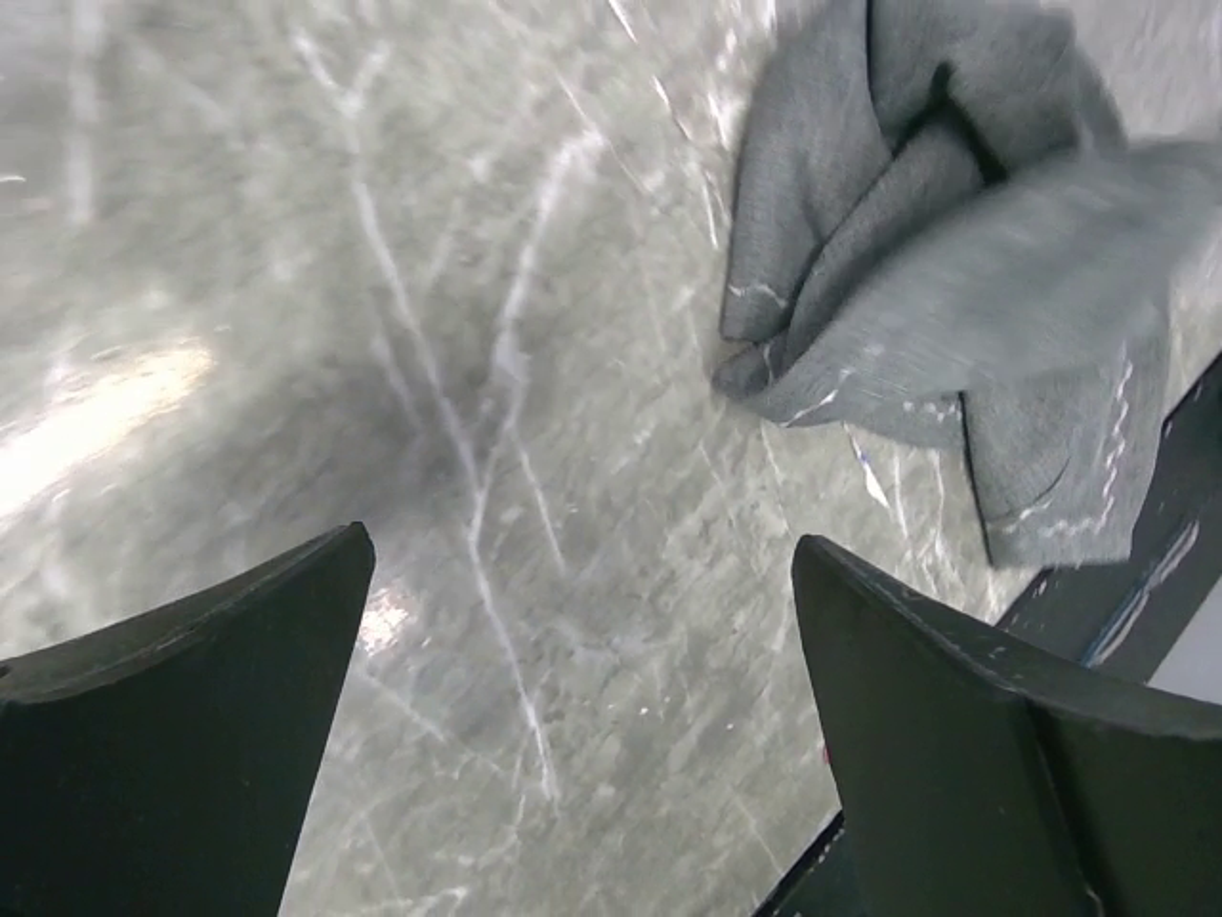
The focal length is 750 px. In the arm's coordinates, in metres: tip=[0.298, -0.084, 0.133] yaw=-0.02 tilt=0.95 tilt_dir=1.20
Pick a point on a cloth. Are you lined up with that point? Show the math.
Cloth: pixel (957, 243)
Spot straight below the gripper: (443, 510)
Error right in the image ≈ 0.192 m
Error up in the image ≈ 0.105 m
Image right, in the arm's axes = (cos(yaw), sin(yaw)) = (cos(-0.02), sin(-0.02)) = (1.000, -0.020)
Image up, in the arm's axes = (-sin(yaw), cos(yaw)) = (0.020, 1.000)
Move = error right × image right + error up × image up = 0.192 × (1.000, -0.020) + 0.105 × (0.020, 1.000) = (0.194, 0.101) m
Target = tip + move = (0.298, -0.084) + (0.194, 0.101) = (0.492, 0.017) m
Length of the move = √(0.194² + 0.101²) = 0.219 m
Lined up (within 0.02 m)? 0.219 ≥ 0.02, so no
